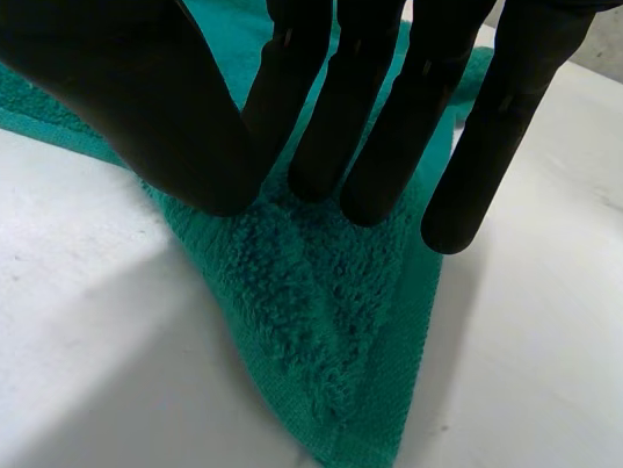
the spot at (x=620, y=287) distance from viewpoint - 18.5 cm.
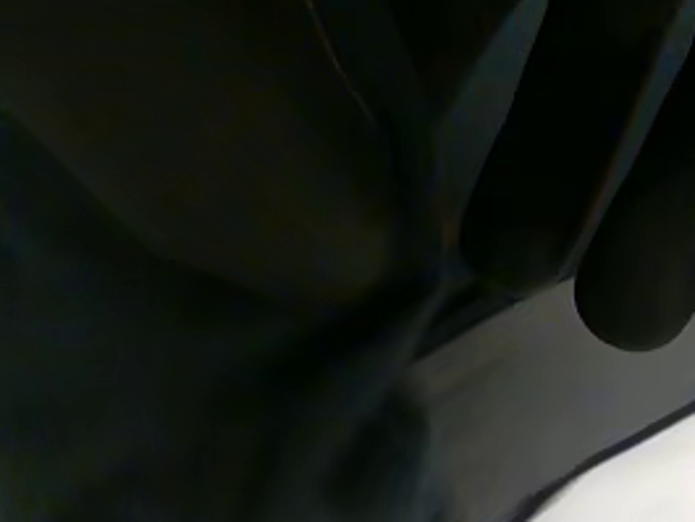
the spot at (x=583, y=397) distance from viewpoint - 23.7 cm.
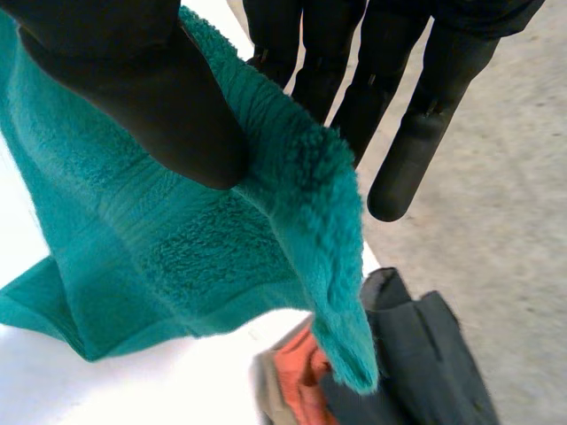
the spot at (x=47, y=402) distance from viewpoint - 26.2 cm.
